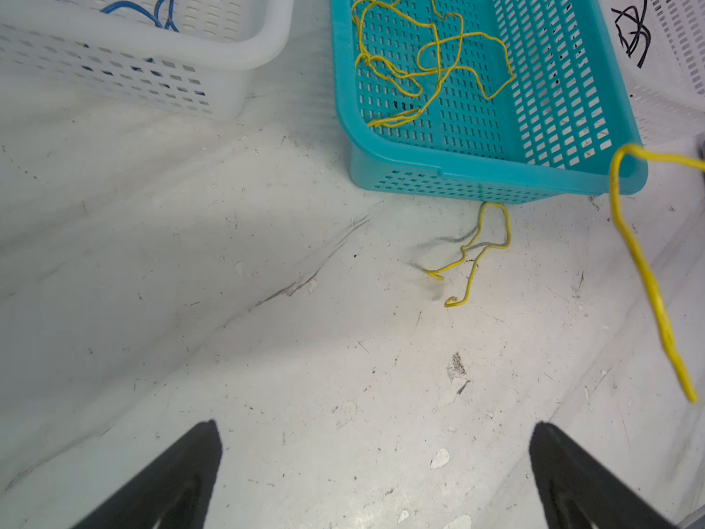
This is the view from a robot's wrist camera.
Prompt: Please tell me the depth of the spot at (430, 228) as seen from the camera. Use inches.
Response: Around 12 in.

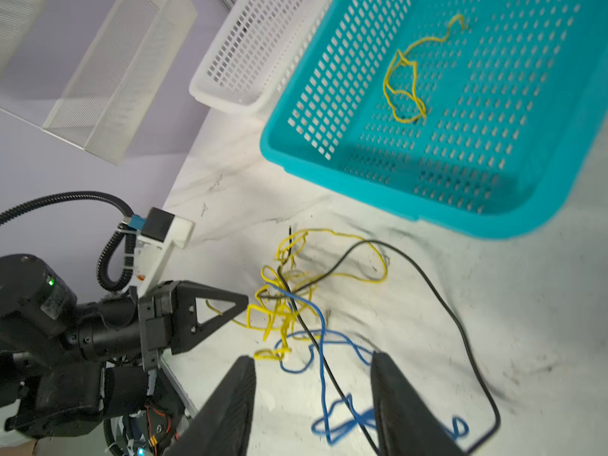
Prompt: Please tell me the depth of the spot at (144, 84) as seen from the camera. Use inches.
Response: Around 18 in.

